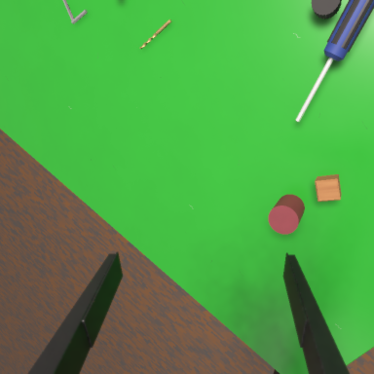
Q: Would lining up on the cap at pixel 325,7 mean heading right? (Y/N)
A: Y
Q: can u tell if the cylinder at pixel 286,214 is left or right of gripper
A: From what I can see, right.
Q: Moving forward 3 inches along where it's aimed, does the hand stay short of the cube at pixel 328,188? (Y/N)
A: Y
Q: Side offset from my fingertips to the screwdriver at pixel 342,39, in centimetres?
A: Estimate: 10.9 centimetres right.
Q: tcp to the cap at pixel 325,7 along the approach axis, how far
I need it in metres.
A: It's 0.173 metres.
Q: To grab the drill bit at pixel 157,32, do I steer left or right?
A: left
